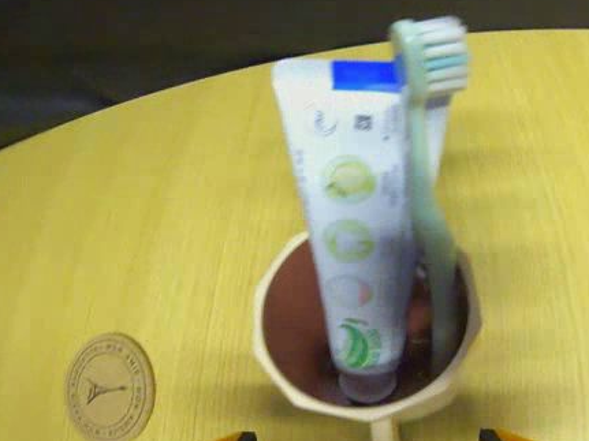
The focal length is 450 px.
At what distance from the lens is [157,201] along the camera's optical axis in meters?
0.355

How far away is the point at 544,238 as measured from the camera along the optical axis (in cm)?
22.4

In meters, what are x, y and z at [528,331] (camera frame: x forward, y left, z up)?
(0.200, -0.122, -0.066)

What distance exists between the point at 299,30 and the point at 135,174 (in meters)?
0.204

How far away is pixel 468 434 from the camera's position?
18.2 cm

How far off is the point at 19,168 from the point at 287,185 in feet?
1.328

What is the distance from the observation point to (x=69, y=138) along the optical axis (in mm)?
475

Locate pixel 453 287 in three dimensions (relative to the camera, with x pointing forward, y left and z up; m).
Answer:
(0.131, -0.050, -0.024)

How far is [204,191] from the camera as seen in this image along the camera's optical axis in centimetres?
33.9

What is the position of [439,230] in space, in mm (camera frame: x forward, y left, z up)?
(127, -43, -3)

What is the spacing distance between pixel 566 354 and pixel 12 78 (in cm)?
54.5

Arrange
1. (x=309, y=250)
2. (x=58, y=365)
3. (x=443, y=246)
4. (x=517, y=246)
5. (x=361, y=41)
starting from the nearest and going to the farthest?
(x=443, y=246)
(x=309, y=250)
(x=517, y=246)
(x=58, y=365)
(x=361, y=41)

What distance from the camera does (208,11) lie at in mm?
320

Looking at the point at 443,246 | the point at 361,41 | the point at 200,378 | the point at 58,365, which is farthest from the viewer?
the point at 361,41

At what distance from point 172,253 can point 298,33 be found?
9.03 inches

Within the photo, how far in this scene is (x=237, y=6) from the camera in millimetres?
315

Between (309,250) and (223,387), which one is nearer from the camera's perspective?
(309,250)

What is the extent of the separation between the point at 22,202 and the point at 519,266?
0.505 metres

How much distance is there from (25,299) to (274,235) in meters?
0.262

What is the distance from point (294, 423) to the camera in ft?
0.712

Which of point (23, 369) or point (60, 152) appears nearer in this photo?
point (23, 369)

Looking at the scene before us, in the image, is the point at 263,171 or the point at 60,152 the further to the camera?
the point at 60,152

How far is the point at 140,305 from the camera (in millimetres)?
302
